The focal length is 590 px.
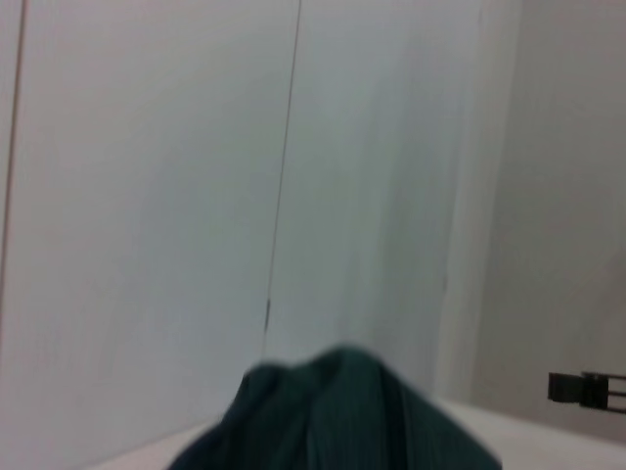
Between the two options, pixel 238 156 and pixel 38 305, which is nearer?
pixel 38 305

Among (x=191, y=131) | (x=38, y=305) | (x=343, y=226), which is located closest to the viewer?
(x=38, y=305)

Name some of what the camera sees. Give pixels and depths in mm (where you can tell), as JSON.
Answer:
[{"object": "pale panelled wall", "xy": [197, 196], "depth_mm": 636}, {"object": "bag", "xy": [337, 416]}]

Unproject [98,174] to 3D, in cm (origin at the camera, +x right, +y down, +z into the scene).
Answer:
(-18.3, -5.6, 52.8)

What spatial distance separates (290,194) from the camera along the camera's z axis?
78.3 centimetres

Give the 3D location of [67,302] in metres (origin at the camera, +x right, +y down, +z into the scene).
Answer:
(-0.208, 0.056, 0.523)

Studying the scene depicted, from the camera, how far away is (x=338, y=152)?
0.869 m

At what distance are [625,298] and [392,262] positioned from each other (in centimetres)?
64.3

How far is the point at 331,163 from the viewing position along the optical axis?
855mm

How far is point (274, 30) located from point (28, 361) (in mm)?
447

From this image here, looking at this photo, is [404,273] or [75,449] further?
[404,273]

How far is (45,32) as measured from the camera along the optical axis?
46.8 cm

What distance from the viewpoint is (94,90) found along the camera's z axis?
0.513 meters

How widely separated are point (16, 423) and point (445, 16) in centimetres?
97.1

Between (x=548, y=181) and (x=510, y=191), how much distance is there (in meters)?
0.090

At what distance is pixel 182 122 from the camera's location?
0.603 meters

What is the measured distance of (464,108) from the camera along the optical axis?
1.257m

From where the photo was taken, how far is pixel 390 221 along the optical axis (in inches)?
41.30
